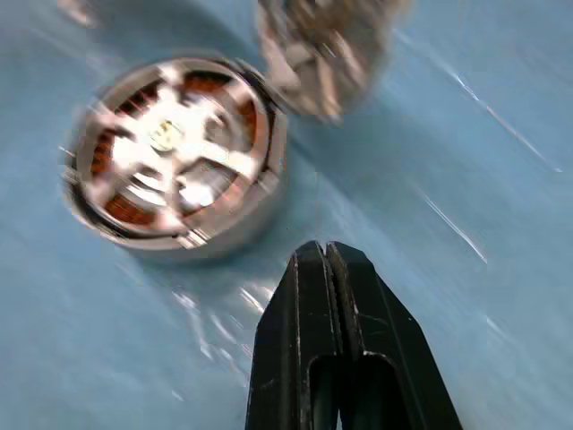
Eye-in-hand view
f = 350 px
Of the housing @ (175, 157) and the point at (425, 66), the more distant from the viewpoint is the point at (425, 66).
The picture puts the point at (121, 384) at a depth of 14.6 cm.
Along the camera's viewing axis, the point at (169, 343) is 15.1 cm out.
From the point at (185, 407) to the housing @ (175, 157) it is 10.0 cm.
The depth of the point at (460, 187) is 16.5 cm.
